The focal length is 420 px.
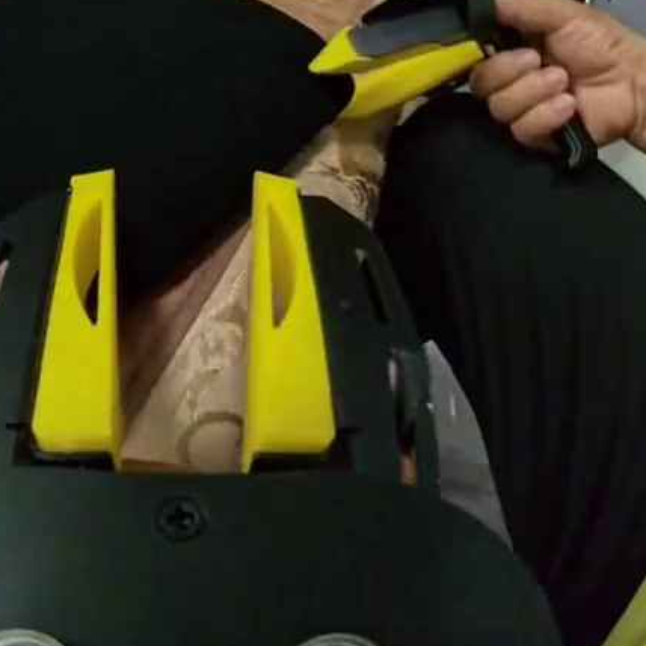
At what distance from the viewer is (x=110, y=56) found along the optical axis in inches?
10.63

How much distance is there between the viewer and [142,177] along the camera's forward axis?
0.837ft

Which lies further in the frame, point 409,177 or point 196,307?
point 409,177

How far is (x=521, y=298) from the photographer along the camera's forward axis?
0.353 metres

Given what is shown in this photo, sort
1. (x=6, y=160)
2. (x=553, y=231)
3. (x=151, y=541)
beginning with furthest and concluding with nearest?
(x=553, y=231) → (x=6, y=160) → (x=151, y=541)

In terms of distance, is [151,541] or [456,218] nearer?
[151,541]

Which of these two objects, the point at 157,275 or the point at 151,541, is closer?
the point at 151,541

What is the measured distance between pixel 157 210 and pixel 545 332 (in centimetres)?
31.2

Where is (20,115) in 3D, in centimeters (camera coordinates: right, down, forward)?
(-23.0, -15.2, 24.2)

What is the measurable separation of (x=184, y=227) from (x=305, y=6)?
351mm

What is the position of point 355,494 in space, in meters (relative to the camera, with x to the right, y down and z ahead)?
(0.006, 0.025, 0.064)

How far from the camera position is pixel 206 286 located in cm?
29.4

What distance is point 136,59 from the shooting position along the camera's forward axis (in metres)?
0.273

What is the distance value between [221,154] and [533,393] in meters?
0.315

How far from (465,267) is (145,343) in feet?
0.909

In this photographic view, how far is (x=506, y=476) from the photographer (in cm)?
39.6

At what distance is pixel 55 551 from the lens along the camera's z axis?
46mm

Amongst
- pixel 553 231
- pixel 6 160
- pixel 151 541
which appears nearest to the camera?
pixel 151 541

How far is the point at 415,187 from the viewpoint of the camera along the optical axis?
403 mm

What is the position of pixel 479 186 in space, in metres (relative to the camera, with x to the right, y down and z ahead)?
(0.142, -0.108, 0.362)

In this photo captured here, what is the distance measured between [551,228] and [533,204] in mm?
25

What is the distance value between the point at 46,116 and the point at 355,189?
0.896ft

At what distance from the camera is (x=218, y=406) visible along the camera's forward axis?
0.290m
